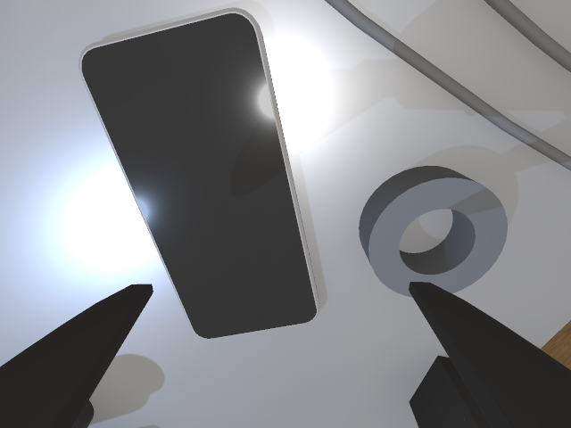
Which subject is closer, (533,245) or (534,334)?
(533,245)

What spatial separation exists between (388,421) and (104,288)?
198mm

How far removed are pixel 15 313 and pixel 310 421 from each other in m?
0.19

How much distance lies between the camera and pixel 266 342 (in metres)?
0.18

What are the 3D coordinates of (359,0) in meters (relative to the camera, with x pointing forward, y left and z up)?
(0.113, -0.027, 0.078)

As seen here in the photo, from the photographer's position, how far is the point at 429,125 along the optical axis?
0.427 ft

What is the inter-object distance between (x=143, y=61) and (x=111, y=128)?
30mm

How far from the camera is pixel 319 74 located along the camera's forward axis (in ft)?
0.40

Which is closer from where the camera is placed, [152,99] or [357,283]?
[152,99]

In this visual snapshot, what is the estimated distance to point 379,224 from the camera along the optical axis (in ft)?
0.42

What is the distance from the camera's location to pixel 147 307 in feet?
0.55

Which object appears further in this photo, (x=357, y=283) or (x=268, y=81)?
(x=357, y=283)

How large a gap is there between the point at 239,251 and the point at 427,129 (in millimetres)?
99

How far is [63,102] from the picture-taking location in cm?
12.6

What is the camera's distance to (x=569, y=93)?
0.12 m

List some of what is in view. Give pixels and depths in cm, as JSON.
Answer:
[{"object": "phone", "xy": [208, 168], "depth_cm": 12.9}, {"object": "block", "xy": [445, 399], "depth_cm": 16.8}]

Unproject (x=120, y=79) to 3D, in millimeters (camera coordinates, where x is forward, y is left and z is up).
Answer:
(116, 62, 51)

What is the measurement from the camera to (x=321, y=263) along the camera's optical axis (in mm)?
157
